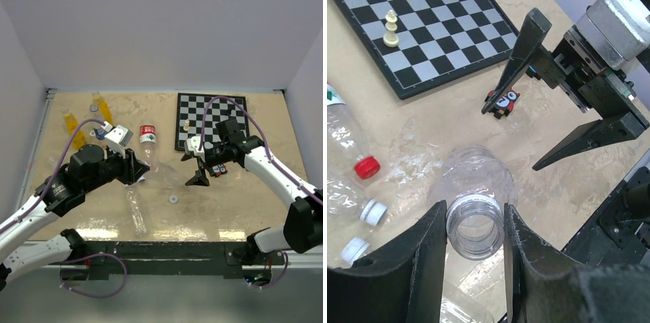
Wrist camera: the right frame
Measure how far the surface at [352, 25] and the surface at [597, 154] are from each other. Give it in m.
Approximately 0.528 m
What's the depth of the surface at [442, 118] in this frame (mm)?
Approximately 465 mm
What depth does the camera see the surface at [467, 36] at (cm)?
Approximately 52.4 cm
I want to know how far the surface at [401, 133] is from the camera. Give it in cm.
Approximately 43.1 cm
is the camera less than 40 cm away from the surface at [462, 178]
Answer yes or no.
Yes
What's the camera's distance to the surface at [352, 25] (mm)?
Approximately 448 mm
